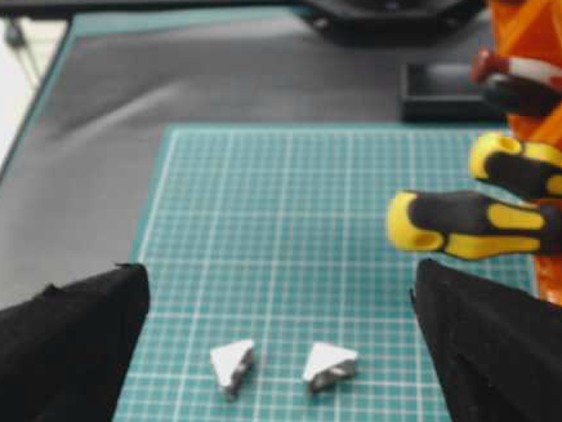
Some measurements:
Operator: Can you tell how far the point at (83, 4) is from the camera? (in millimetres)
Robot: 792 mm
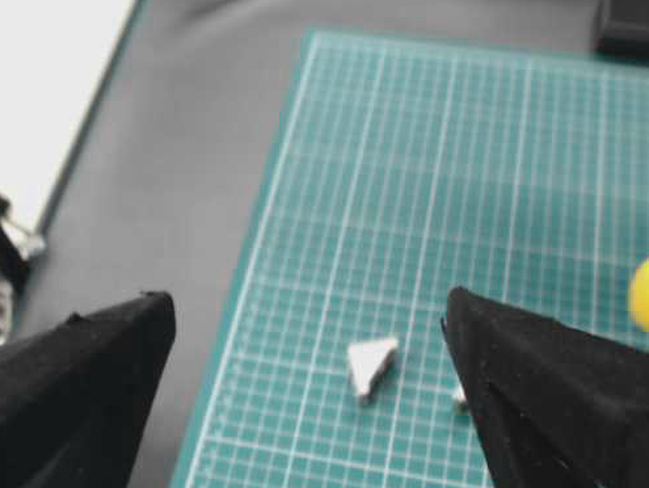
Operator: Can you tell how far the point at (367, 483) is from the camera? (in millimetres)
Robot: 426 mm
